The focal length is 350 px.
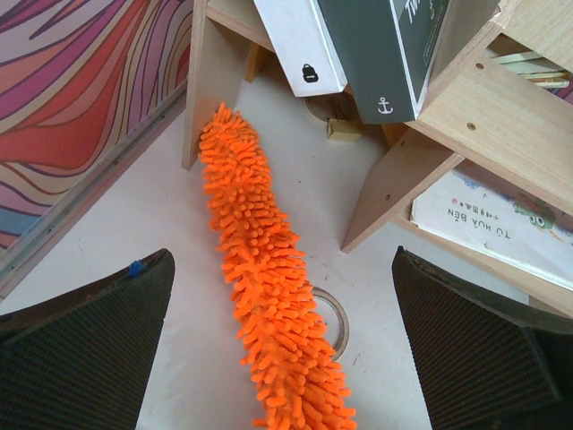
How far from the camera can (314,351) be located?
0.321 meters

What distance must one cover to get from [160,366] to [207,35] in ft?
1.092

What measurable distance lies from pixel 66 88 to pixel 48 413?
0.405 metres

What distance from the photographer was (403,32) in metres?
0.210

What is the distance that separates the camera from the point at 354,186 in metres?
0.562

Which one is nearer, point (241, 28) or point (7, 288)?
point (241, 28)

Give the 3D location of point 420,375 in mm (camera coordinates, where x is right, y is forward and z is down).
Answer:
(45, 119, 55)

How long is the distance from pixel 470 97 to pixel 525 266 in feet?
0.717

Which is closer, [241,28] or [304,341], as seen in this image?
[241,28]

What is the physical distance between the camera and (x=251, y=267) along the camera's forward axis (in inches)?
13.77

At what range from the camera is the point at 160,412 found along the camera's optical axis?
1.164 ft

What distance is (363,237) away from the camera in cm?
45.6

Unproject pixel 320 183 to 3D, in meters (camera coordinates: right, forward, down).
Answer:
(0.053, 0.546, -0.049)

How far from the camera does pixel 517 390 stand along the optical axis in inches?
2.72

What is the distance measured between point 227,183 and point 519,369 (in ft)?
1.176

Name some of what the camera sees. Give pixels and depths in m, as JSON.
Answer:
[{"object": "brush", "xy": [269, 296], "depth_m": 0.340}]

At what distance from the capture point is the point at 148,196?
0.456 meters

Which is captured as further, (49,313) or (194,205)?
(194,205)
